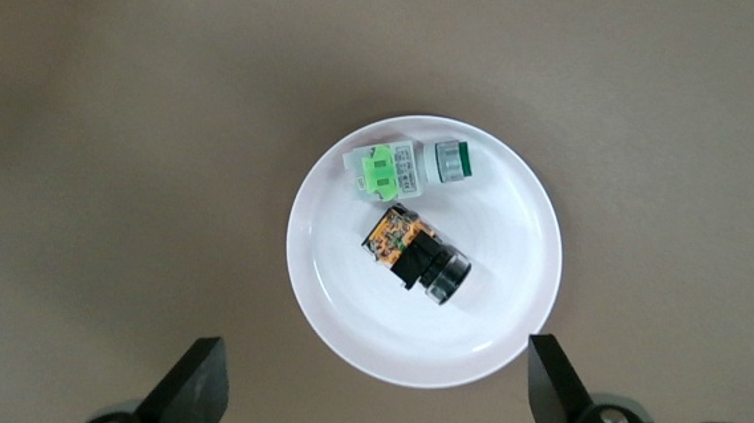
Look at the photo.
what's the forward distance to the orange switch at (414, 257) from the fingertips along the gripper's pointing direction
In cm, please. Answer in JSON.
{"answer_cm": 16.5}
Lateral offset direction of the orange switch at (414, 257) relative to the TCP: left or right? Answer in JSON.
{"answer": "right"}
